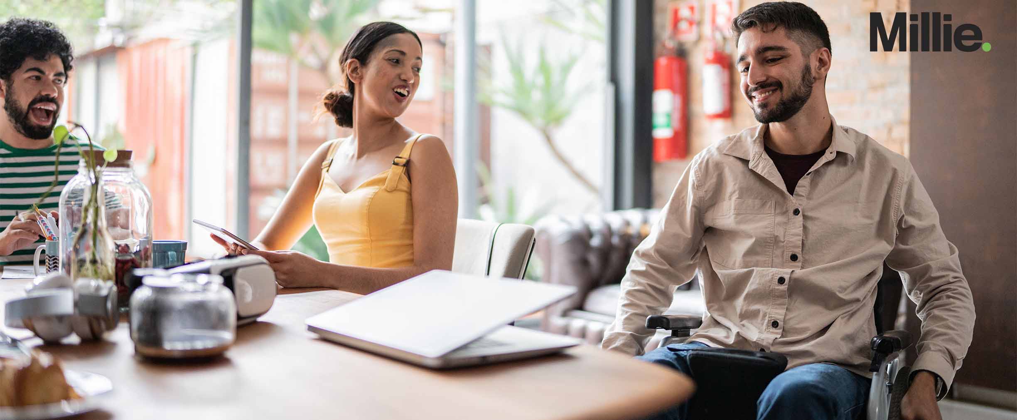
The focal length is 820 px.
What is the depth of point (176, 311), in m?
0.903
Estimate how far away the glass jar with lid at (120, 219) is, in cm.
138.0
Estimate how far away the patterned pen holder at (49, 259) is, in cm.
159.2
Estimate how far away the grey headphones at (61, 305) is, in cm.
100.4
